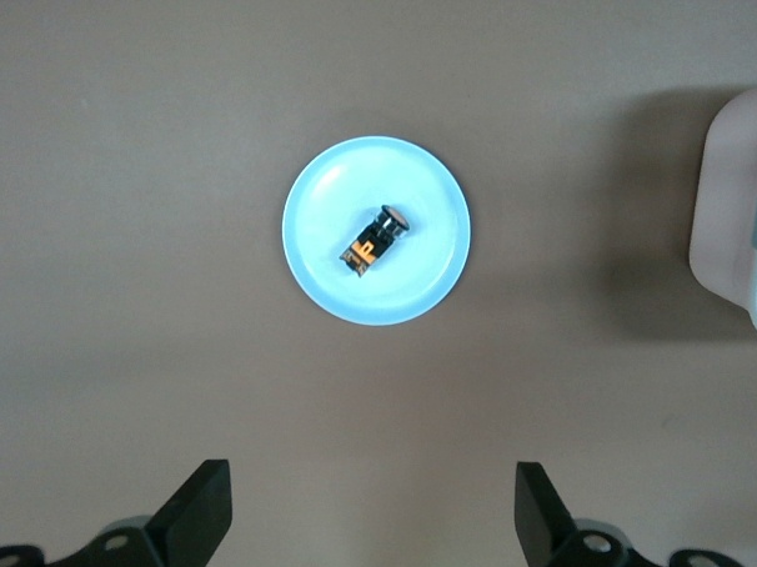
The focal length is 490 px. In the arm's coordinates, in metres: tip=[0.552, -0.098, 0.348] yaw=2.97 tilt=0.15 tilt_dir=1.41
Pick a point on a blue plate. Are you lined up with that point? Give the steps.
Blue plate: pixel (365, 174)
Going straight down, the gripper lands at: (392, 286)
Error right in the picture ≈ -0.025 m
Error up in the picture ≈ 0.113 m
Picture right, in the arm's axes = (cos(yaw), sin(yaw)) = (cos(2.97), sin(2.97)) = (-0.985, 0.171)
Picture up, in the arm's axes = (-sin(yaw), cos(yaw)) = (-0.171, -0.985)
Move = error right · picture right + error up · picture up = -0.025 · (-0.985, 0.171) + 0.113 · (-0.171, -0.985) = (0.005, -0.116) m
Goal = tip + move = (0.552, -0.098) + (0.005, -0.116) = (0.557, -0.214) m
Distance to move = √(0.005² + (-0.116)²) = 0.116 m
Lined up (within 0.02 m)? 0.116 ≥ 0.02, so no
